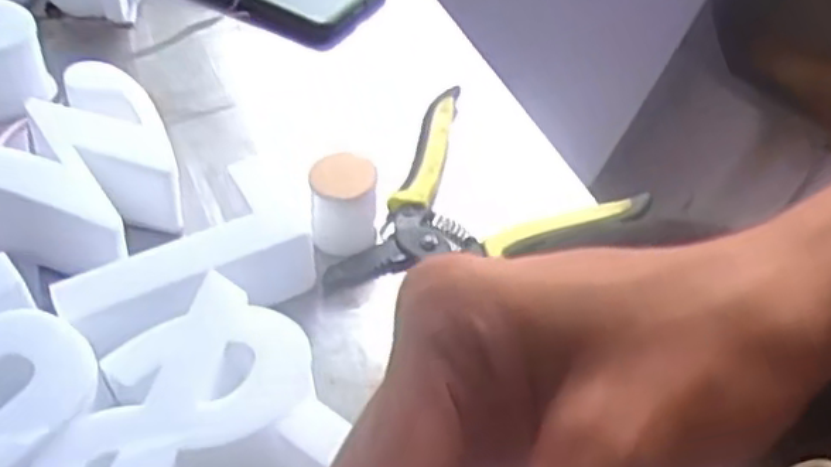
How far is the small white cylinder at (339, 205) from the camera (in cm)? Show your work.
Edge pixels: (343, 151), (343, 257)
Actual size ≈ 5.2 cm
Size in pixels = 257 − 151 = 106 px
Focal length ≈ 900 px
Depth = focal length × actual size ÷ size in pixels = 900 × 5.2 ÷ 106 = 44.2 cm
